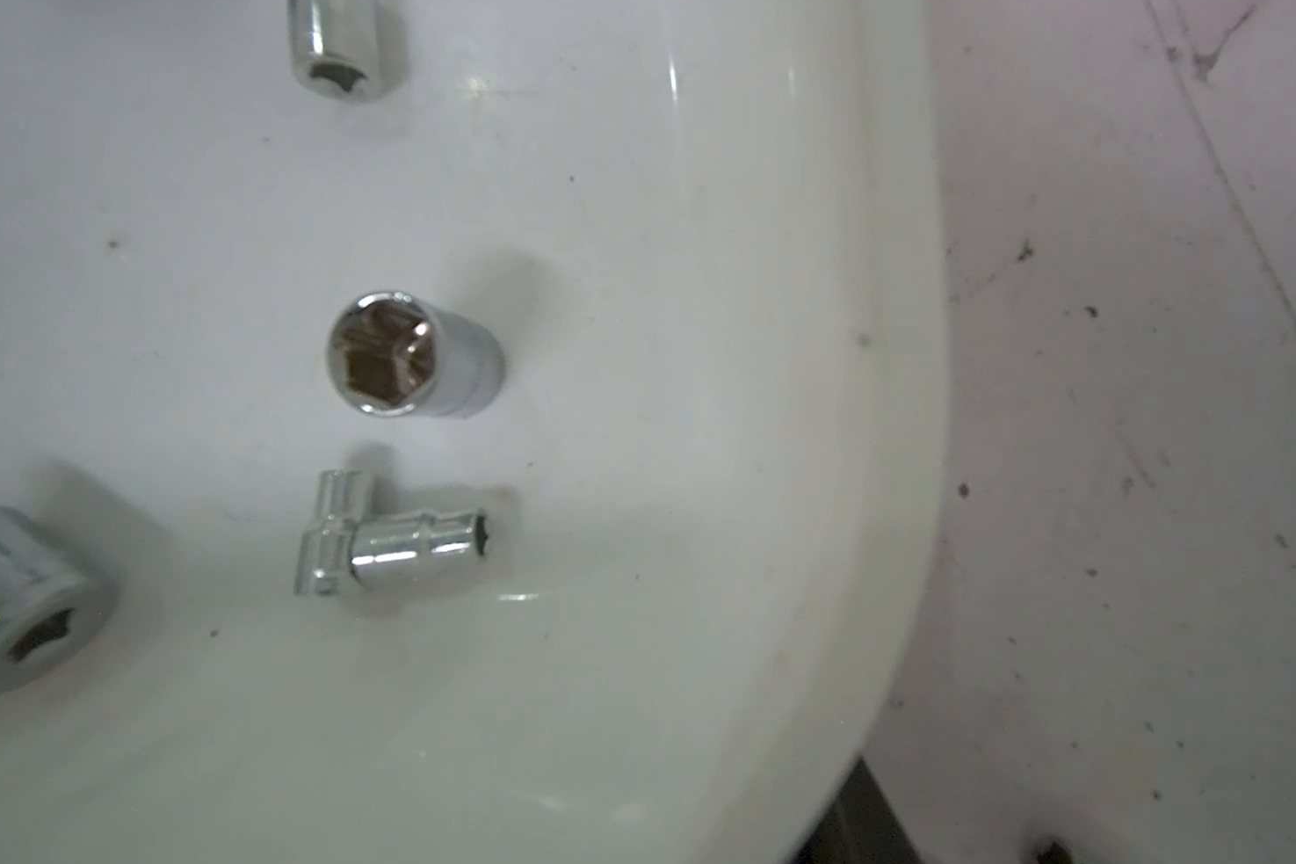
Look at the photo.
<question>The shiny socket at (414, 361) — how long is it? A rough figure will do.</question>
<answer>Tip to tip, the shiny socket at (414, 361) measures about 1 inch.</answer>
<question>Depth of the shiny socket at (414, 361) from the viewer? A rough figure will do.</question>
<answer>The camera is separated from the shiny socket at (414, 361) by 3 inches.</answer>
